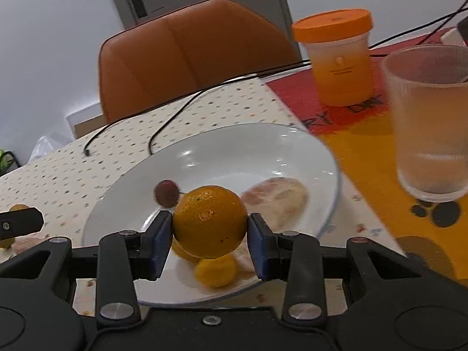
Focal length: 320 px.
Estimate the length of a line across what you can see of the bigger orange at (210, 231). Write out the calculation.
Real size ≈ 3.1 cm
Edge pixels: (210, 186), (210, 258)
Size in pixels = 258 − 186 = 72 px
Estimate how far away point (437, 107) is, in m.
0.15
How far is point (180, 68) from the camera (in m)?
0.73
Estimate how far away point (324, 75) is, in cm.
36.5
